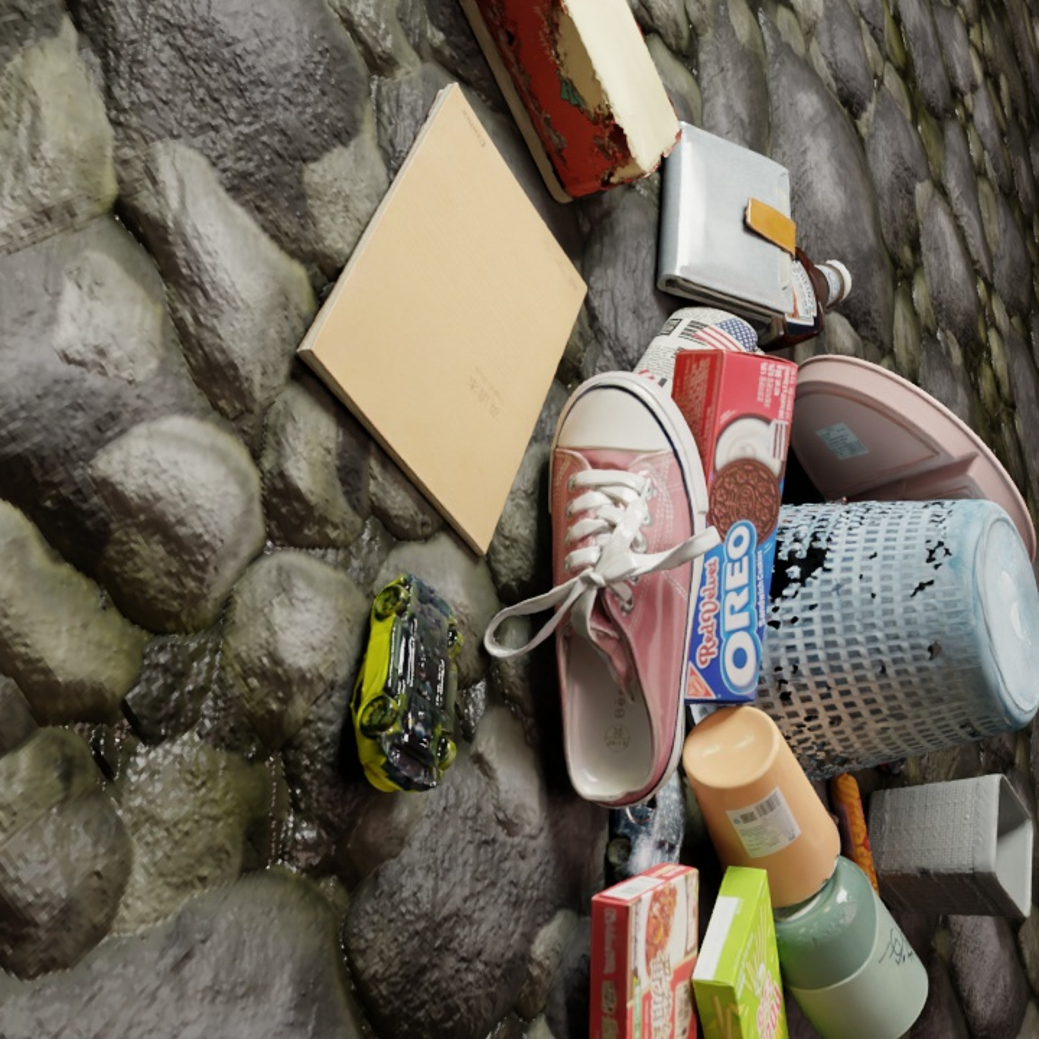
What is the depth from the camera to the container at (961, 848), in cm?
106.1
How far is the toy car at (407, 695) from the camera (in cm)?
59.8
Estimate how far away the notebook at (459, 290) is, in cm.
69.9
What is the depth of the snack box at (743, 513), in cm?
78.7
